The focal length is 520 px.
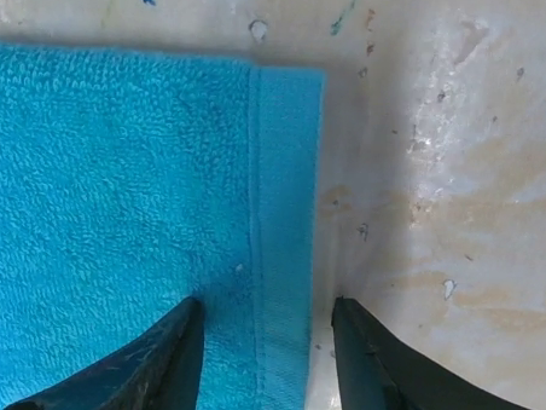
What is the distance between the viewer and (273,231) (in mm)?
135

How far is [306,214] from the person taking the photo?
0.132 m

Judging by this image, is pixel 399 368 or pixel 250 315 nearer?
pixel 399 368

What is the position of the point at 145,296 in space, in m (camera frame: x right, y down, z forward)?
(-0.036, 0.026, 0.146)

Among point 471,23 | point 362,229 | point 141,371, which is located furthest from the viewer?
point 362,229

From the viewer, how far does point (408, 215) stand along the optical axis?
0.444 feet

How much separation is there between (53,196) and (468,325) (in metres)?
0.120

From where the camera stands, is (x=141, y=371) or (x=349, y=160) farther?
(x=349, y=160)

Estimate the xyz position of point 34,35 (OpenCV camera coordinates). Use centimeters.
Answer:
(-5.6, -4.0, 12.6)

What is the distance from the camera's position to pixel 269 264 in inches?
5.47

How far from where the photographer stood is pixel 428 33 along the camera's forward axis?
0.118 metres

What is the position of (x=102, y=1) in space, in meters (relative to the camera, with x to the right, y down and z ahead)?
(-0.039, -0.046, 0.121)

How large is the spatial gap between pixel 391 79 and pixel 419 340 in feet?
0.251

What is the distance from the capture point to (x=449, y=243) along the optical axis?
13.8 centimetres

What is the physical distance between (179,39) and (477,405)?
0.322 feet

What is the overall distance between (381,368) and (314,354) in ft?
0.227

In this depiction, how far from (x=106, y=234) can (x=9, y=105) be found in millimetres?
39

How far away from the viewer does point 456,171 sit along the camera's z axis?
13.0cm

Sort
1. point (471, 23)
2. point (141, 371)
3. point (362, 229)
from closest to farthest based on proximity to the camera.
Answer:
point (141, 371) → point (471, 23) → point (362, 229)

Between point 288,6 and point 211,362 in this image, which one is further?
point 211,362

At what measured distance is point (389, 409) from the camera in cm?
7.5

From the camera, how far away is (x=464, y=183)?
0.131 metres

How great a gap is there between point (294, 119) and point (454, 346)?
84 millimetres
